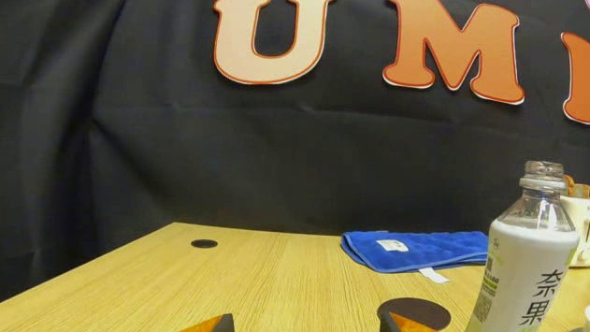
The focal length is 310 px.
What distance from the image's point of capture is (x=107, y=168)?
673 millimetres

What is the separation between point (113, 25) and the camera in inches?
26.32

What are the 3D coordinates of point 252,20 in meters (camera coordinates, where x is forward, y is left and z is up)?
(0.678, 0.110, 0.426)

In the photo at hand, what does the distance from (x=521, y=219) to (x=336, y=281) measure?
341 millimetres

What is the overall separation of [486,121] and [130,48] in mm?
940

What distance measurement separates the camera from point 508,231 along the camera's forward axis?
0.459ft

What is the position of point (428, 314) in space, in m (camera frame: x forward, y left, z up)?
(0.309, -0.170, -0.212)

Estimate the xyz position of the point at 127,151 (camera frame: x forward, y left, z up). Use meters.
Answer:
(0.676, 0.425, 0.049)

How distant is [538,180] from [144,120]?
768 mm

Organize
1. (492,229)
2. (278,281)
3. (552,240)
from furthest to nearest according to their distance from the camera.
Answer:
1. (278,281)
2. (492,229)
3. (552,240)

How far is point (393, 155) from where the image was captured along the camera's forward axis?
2.130 feet

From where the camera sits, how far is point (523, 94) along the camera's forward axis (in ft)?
1.838

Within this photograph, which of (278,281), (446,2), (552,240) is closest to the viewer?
(552,240)

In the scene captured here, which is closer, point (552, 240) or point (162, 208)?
point (552, 240)

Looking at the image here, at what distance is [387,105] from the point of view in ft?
2.112

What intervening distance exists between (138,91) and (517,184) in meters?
0.989

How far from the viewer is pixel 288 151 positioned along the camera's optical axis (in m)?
0.676

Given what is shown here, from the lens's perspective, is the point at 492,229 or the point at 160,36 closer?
the point at 492,229

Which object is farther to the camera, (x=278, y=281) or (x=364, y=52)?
(x=364, y=52)

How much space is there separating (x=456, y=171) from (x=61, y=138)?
0.957 metres

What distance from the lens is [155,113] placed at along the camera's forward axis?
681 mm

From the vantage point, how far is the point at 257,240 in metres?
0.621

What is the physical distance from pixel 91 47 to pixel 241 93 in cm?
46.8
